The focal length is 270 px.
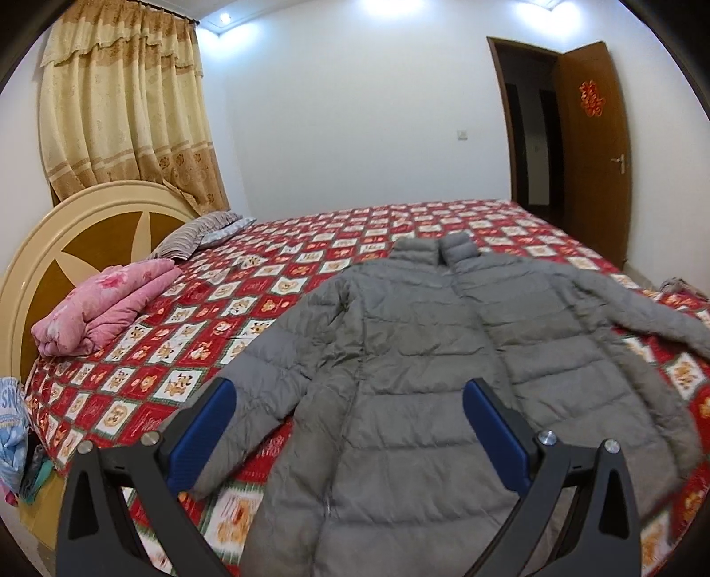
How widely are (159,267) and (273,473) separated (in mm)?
907

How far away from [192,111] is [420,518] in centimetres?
232.0

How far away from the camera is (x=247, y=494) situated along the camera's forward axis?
0.209m

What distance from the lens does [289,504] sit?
17.4cm

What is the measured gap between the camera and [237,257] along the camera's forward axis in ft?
3.195

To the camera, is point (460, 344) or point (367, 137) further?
point (367, 137)

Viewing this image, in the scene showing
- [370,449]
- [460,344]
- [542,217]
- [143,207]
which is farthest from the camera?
[542,217]

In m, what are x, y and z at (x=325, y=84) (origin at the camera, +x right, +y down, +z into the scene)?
(-0.189, -1.854, 1.759)

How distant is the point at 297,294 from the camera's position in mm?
618

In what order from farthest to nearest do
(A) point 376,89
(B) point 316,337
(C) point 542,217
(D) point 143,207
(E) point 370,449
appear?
(C) point 542,217 → (A) point 376,89 → (D) point 143,207 → (B) point 316,337 → (E) point 370,449

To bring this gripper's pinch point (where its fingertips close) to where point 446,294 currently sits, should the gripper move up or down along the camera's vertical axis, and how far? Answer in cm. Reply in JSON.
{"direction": "up", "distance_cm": 4.9}

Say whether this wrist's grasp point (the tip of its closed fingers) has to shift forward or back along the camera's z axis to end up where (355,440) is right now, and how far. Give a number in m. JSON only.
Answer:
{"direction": "forward", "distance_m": 0.103}

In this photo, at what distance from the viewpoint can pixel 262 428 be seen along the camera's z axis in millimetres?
273

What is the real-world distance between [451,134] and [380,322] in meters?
2.236

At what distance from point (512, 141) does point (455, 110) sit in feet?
1.905

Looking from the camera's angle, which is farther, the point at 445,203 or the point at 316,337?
the point at 445,203

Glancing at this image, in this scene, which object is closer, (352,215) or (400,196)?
(352,215)

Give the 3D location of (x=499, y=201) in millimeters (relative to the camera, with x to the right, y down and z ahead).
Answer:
(800, -536, 1201)

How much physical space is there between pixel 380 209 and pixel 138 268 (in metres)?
1.139

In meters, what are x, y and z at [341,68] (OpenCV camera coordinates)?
(-0.049, -1.978, 1.664)

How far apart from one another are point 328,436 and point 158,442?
0.638ft

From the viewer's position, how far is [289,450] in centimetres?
22.0

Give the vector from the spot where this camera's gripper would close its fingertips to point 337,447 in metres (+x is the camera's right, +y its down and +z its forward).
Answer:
(-0.008, 0.099, 0.097)

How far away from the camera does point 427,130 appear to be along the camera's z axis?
187.1 cm

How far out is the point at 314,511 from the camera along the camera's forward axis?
0.565 feet

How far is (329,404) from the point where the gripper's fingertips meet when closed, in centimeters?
15.1

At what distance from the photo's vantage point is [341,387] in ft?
0.944
